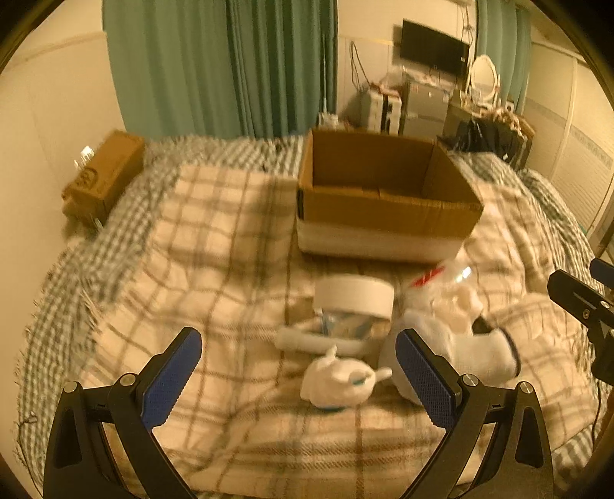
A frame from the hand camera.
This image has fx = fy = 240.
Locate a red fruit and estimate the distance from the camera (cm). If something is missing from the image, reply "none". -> none
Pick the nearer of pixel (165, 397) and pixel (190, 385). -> Pixel (165, 397).
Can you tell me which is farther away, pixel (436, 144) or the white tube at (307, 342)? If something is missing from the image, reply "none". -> Pixel (436, 144).
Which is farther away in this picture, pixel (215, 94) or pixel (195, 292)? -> Pixel (215, 94).
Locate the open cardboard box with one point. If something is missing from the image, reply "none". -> (384, 207)
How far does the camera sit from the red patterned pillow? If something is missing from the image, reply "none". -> none
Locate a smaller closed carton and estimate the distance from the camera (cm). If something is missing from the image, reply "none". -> (102, 180), 35.0 cm
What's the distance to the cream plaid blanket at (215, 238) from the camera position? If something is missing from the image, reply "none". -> ~30.4 cm.
